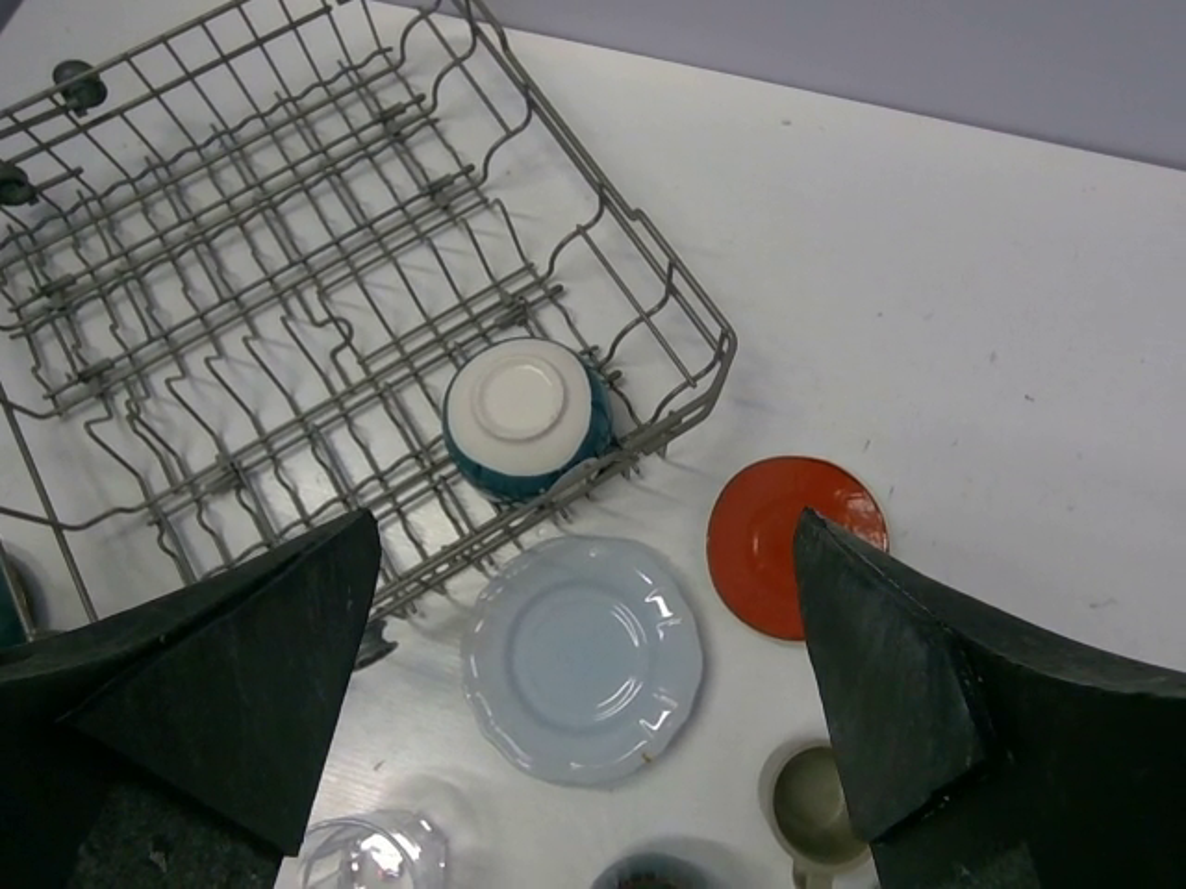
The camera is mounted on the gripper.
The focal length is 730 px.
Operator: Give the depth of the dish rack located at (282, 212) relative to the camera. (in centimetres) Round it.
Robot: 58 centimetres
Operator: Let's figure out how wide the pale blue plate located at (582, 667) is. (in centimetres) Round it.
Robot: 15 centimetres
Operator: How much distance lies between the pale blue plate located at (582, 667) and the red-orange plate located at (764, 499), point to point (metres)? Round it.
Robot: 0.16 metres
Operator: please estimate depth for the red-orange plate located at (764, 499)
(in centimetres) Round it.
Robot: 49 centimetres
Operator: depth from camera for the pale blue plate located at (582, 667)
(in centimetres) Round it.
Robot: 46 centimetres
